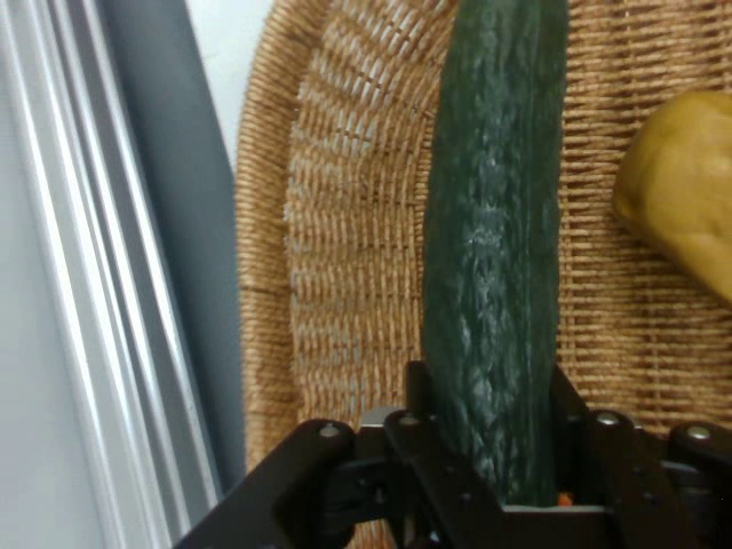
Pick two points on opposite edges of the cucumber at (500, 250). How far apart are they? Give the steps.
Real span ≈ 3.0 cm
Endpoints: (425, 249), (557, 252)
Apparent span = √((557 − 425)² + (252 − 249)²) = 132 px
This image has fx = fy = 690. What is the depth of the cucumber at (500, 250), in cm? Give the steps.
Distance from the camera = focal length × real span / apparent span = 690 × 3.0 / 132 = 15.7 cm
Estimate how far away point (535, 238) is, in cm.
15.3
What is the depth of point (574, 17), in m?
0.263
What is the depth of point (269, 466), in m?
0.121
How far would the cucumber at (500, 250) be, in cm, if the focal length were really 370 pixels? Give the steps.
Distance from the camera = focal length × real span / apparent span = 370 × 3.0 / 132 = 8.4 cm
